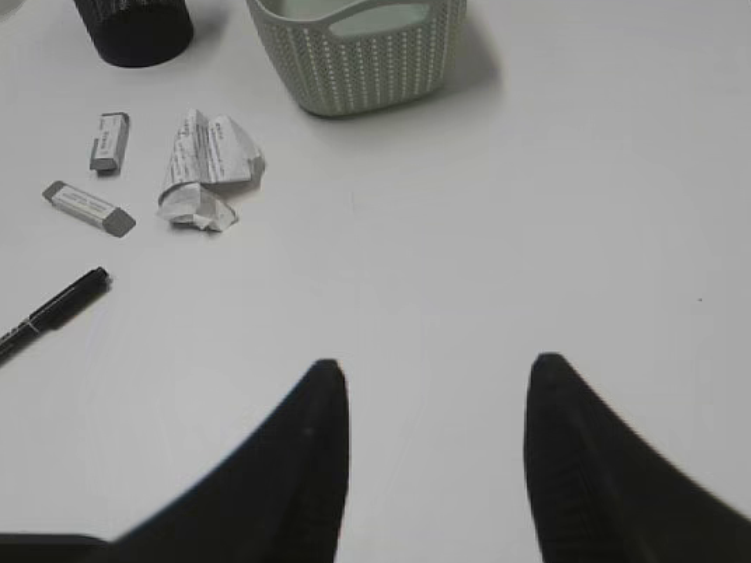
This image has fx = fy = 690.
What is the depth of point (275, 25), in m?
0.444
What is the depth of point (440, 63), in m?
0.491
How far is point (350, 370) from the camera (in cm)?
37.8
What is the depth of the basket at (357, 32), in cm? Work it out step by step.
Real size ≈ 13.4 cm
Edge pixels: (259, 36), (457, 36)
Size in pixels = 457 - 259 = 198 px
Distance = focal length × real size / size in pixels = 690 × 13.4 / 198 = 46.7 cm
